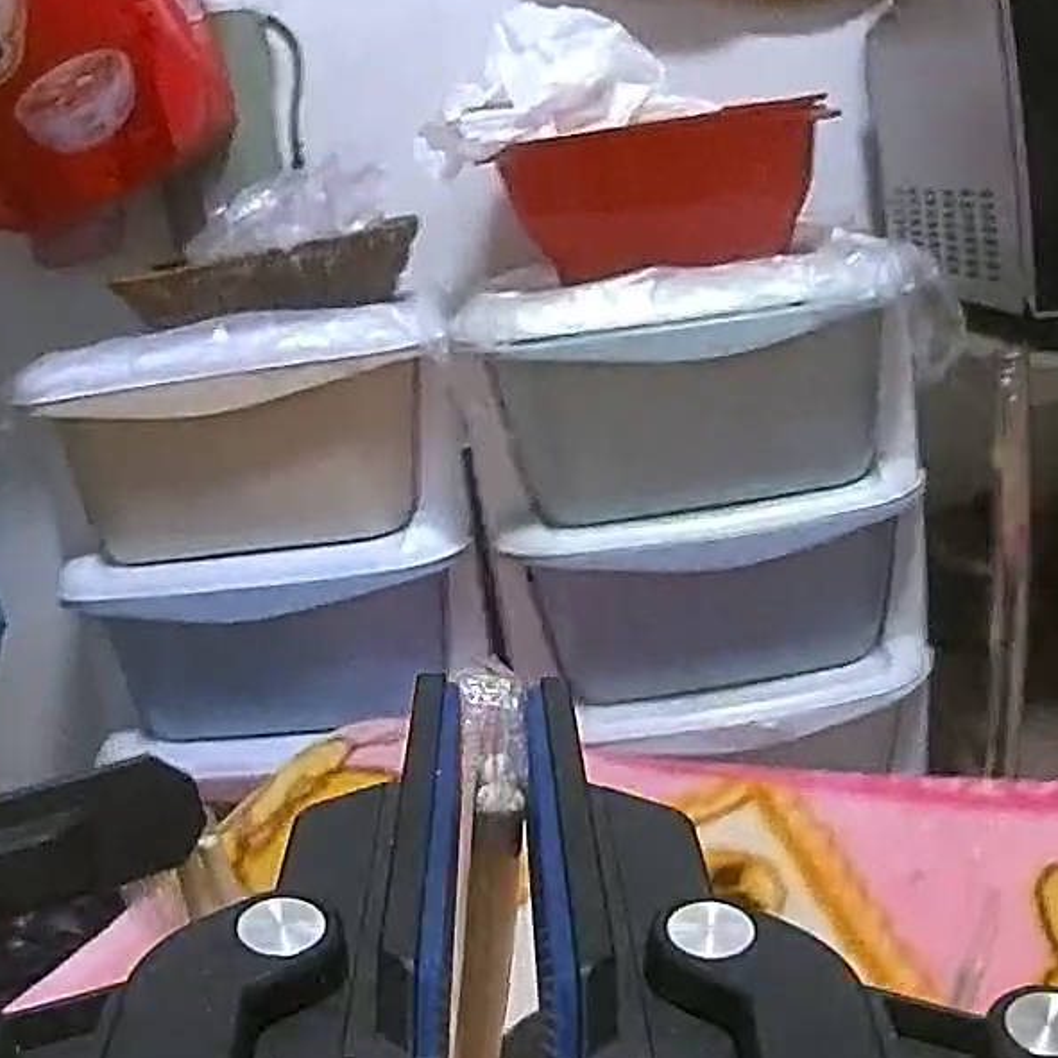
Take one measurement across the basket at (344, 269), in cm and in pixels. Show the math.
Actual span ≈ 22.6 cm
Edges: (134, 314), (409, 255)
Apparent span = √((409 − 134)² + (314 − 255)²) = 281 px
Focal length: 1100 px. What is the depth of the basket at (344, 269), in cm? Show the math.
Distance = focal length × actual span ÷ apparent span = 1100 × 22.6 ÷ 281 = 88.5 cm
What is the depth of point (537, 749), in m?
0.101
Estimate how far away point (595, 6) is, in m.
1.053
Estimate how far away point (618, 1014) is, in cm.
7.0
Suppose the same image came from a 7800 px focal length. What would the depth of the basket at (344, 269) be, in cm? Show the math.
Distance = focal length × actual span ÷ apparent span = 7800 × 22.6 ÷ 281 = 627.3 cm
